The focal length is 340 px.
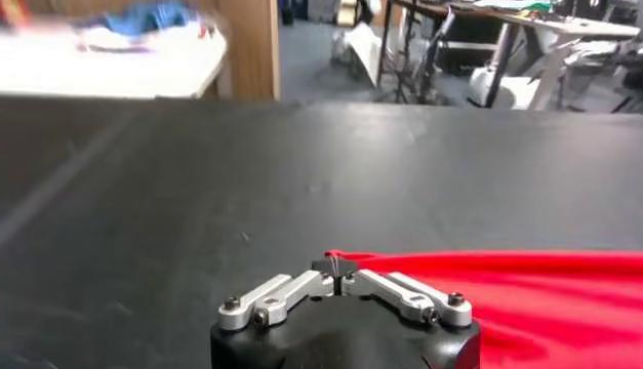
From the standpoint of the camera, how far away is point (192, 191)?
313 mm

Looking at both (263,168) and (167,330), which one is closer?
(167,330)

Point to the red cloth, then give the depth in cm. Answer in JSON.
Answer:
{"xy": [525, 291], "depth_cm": 23.2}

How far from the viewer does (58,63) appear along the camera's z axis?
2.040 ft

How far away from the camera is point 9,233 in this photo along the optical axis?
256mm

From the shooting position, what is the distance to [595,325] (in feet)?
0.693

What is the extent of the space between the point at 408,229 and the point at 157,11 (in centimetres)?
72.9

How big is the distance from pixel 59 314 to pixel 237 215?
0.436 feet

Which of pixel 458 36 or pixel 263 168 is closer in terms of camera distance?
pixel 263 168

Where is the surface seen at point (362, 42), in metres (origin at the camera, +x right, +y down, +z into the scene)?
(0.370, -1.278, 3.024)

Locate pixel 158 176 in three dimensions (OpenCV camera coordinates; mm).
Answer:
(-160, -8, 329)

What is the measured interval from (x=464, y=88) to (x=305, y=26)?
314.7cm

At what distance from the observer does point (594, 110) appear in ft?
9.156

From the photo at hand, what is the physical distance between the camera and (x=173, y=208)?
291mm

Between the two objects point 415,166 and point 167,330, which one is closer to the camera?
point 167,330

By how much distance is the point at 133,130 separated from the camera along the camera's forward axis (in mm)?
405

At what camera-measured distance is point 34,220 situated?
268 mm

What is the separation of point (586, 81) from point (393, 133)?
11.934 feet
